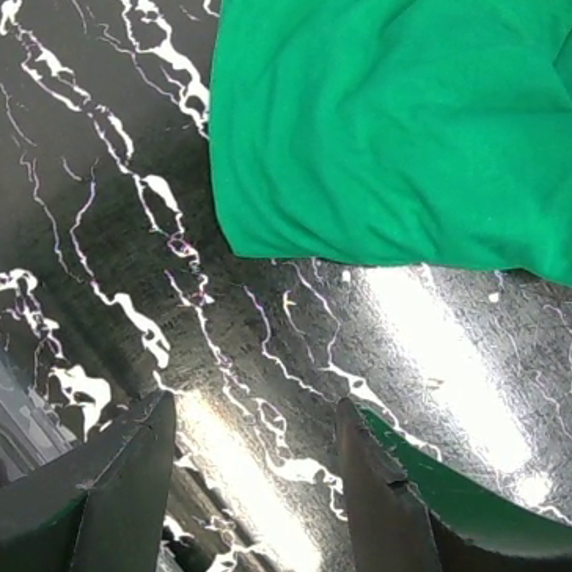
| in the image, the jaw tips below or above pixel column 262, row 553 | above |
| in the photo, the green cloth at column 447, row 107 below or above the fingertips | above |
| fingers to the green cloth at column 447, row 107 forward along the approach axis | 20.7 centimetres |
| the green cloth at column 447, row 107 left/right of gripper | right |
